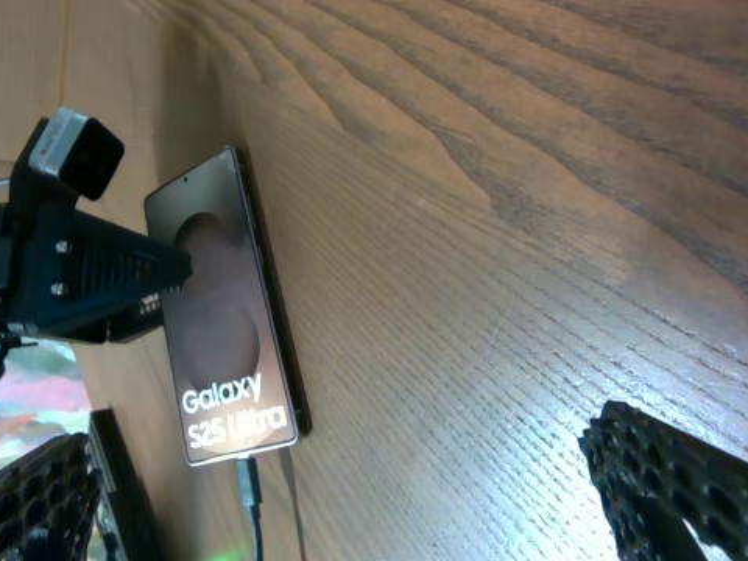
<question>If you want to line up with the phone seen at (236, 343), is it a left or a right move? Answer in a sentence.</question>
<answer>In the photo, the phone seen at (236, 343) is found to the left of the gripper.</answer>
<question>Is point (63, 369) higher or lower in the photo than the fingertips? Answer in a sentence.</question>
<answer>Point (63, 369) is higher in the photo.</answer>
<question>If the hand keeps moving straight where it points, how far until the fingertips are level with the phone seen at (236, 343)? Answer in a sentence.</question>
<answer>Ignoring sideways offset, the phone seen at (236, 343) is ahead of the fingertips along the gripper's axis by 158 mm.</answer>
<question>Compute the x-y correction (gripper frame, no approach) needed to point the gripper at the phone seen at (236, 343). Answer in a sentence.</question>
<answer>The alignment correction needed for the phone seen at (236, 343) in the gripper frame is 46 mm to the left and 72 mm down.</answer>
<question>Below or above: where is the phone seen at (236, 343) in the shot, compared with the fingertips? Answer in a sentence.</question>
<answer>In the shot, the phone seen at (236, 343) is above the fingertips.</answer>
